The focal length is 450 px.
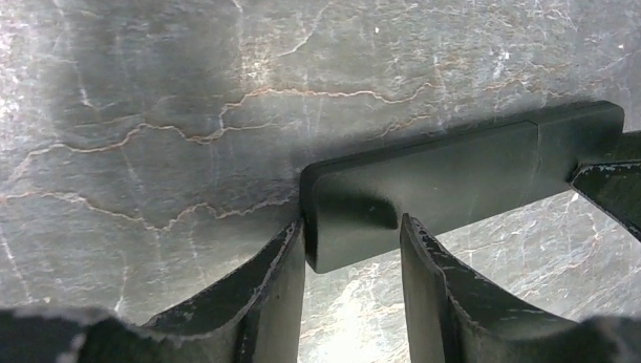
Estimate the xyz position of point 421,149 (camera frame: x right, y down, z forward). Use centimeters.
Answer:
(3.5, -1.1, 15.3)

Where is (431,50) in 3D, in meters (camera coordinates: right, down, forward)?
(0.037, -0.044, 0.148)

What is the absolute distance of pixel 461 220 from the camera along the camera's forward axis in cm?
17.3

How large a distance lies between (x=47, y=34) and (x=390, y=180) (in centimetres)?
10.1

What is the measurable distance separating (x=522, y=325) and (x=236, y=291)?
5.3 centimetres

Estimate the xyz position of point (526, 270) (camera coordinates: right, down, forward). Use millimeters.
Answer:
(104, 45, 220)

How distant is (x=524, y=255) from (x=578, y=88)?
0.271 feet

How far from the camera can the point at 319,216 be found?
0.472 ft

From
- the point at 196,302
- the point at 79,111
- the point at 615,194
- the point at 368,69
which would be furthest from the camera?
the point at 615,194

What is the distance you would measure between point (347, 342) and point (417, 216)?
0.204ft

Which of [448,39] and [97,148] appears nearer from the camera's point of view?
[97,148]

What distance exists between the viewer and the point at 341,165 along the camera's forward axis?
0.473 feet

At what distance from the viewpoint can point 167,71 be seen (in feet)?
0.39

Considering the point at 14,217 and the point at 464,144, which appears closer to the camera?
the point at 14,217

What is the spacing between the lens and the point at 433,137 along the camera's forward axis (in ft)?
0.53

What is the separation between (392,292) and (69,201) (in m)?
0.12

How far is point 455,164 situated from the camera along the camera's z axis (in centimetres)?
15.9

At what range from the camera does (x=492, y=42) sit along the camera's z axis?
157mm

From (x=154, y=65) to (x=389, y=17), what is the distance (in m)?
0.07

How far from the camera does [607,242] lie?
245 millimetres

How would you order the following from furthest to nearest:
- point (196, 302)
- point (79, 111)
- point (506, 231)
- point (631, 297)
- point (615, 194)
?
point (631, 297) → point (506, 231) → point (615, 194) → point (79, 111) → point (196, 302)

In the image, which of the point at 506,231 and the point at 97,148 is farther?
the point at 506,231

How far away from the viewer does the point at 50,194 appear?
0.389 ft
